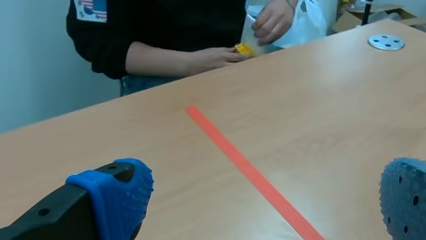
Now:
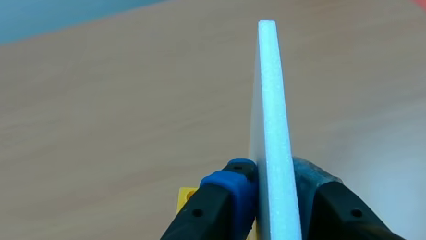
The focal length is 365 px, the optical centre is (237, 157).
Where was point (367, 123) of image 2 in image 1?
[151, 208]
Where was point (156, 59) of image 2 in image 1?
[6, 177]
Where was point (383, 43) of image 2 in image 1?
[169, 152]
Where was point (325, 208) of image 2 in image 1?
on the gripper
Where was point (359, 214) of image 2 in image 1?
on the gripper
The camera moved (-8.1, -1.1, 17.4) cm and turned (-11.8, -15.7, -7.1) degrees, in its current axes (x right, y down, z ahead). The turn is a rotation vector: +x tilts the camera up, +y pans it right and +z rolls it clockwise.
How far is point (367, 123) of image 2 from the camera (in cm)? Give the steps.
In image 1: (151, 208)
Lens distortion: small
With the camera's turn undone = (151, 208) rotated by (11.8, 15.7, 7.1) degrees = (252, 127)
Shift in x = 252 - 367 = -115 px
Pixels from centre = 252 - 237 = 15 px
Depth = (focal length × move right - pixels from centre × move ahead) / shift = (365 × (-8.1) - 15 × 17.4) / (-115) = (-2956.5 - 261) / (-115) = -3217.5 / (-115) = 28.0 cm
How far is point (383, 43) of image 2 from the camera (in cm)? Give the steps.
In image 1: (169, 152)
Lens distortion: small
With the camera's turn undone = (169, 152) rotated by (11.8, 15.7, 7.1) degrees = (275, 73)
Shift in x = 275 - 383 = -108 px
Pixels from centre = 275 - 237 = 38 px
Depth = (focal length × move right - pixels from centre × move ahead) / shift = (365 × (-8.1) - 38 × 17.4) / (-108) = (-2956.5 - 661.2) / (-108) = -3617.7 / (-108) = 33.5 cm
